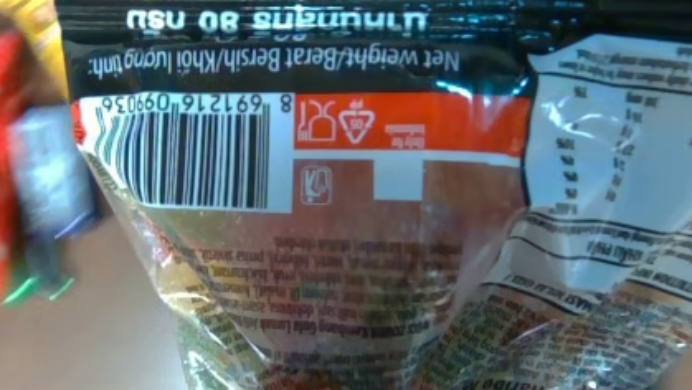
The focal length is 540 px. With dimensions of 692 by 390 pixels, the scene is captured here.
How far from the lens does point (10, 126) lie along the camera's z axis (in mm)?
335

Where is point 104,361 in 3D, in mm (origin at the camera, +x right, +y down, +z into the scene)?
(-166, 114, 360)

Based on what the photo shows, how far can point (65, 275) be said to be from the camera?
1.181ft

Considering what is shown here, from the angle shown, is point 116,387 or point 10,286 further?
point 116,387

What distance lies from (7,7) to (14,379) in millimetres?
251

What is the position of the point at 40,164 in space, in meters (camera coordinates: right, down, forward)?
(-0.191, -0.019, 0.334)

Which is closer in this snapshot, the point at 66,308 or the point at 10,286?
the point at 10,286

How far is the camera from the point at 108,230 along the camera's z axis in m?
0.357

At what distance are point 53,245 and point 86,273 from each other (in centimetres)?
2.9

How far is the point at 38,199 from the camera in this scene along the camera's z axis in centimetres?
33.5

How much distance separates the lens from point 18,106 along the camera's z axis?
33.9 centimetres

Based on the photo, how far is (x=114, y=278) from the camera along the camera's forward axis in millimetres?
358

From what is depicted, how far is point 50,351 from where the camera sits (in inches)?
14.28

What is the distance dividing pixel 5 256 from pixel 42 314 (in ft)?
0.204

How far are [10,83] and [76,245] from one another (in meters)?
0.108

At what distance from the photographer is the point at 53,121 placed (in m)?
0.333
